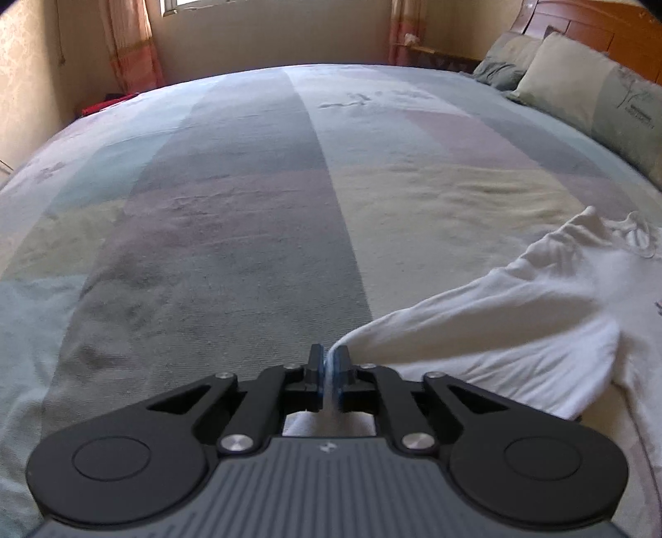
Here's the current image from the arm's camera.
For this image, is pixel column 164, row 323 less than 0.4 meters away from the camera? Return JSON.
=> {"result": true}
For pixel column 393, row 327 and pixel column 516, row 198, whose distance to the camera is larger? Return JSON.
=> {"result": "pixel column 516, row 198"}
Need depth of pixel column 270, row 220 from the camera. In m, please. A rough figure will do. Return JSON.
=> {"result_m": 0.26}
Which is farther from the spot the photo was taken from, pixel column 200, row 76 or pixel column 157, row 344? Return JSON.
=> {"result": "pixel column 200, row 76"}
